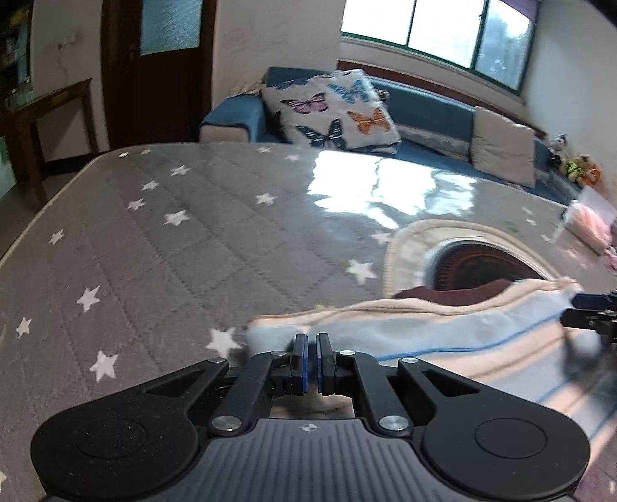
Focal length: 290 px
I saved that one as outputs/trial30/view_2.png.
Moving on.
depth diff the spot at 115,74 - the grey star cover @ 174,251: 1.088 meters
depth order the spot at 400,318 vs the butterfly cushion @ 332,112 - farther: The butterfly cushion @ 332,112
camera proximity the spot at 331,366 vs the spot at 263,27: The spot at 331,366
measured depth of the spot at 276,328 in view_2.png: 0.162 meters
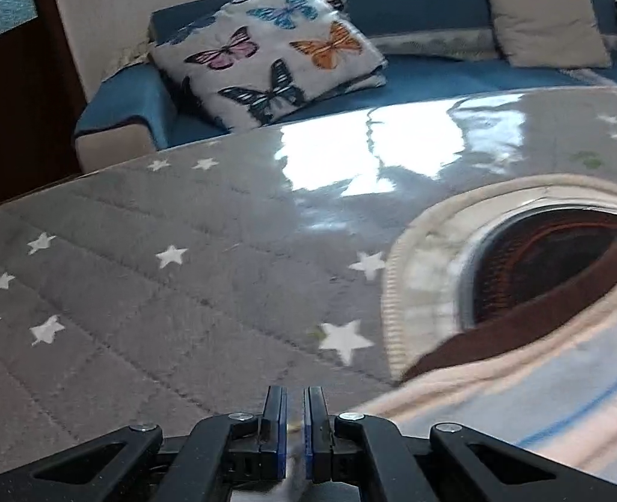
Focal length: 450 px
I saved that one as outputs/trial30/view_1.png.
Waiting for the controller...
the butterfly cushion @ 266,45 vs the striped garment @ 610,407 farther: The butterfly cushion
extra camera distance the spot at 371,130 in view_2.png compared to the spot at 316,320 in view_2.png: 1.126 meters
